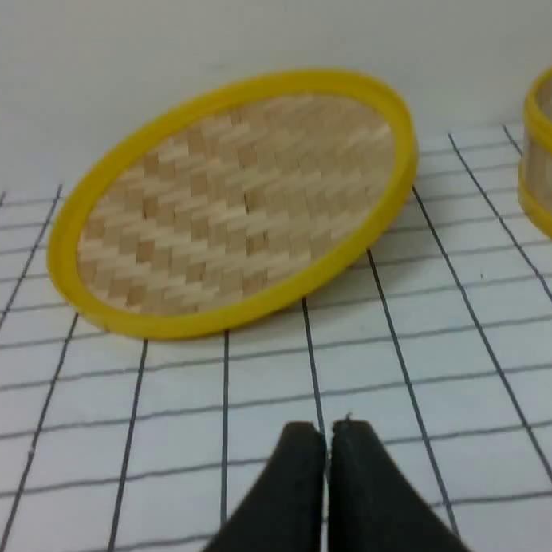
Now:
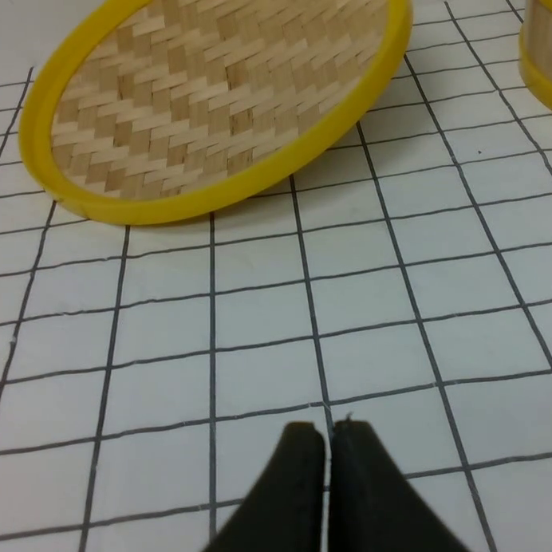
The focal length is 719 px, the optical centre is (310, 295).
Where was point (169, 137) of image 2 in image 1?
[188, 256]
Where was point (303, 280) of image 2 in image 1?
[313, 396]
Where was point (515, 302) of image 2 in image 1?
[518, 423]
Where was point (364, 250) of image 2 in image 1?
[372, 367]
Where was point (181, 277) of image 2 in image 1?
[195, 390]
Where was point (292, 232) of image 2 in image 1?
[303, 349]
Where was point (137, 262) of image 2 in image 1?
[154, 375]
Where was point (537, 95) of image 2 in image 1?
[535, 222]
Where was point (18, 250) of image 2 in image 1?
[40, 361]
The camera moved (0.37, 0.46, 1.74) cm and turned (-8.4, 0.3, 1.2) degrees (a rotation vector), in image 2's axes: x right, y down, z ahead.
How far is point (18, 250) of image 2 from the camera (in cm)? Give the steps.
Match in image 1: (40, 361)
Lens distortion: small
With the camera's turn undone = (40, 361) rotated by (8.4, -0.3, -1.2) degrees = (37, 261)
Disparity in x = 37 − 18 = 19 px
Pixels from centre = 37 − 310 = -273 px
Depth = (focal length × move right − pixels from centre × move ahead) ÷ disparity = (719 × 0.37 − (-273) × 1.74) ÷ 19 = (266.03 − (-475.02)) ÷ 19 = 741.05 ÷ 19 = 39.0 cm
